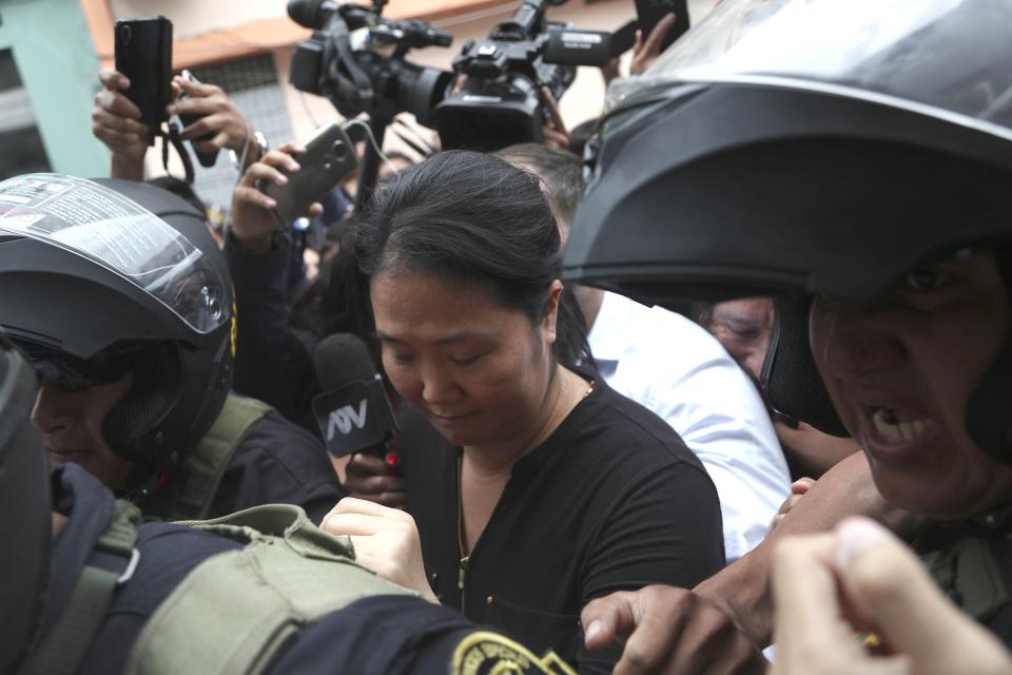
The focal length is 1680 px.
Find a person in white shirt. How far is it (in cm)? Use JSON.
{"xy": [677, 378], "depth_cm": 162.1}
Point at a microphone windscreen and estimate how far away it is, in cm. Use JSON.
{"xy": [343, 362], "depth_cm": 157.5}
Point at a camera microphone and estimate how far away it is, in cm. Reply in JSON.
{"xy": [352, 401], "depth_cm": 154.6}
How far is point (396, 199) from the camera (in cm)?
145.8
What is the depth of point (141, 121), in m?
1.812
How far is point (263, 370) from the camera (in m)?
1.815
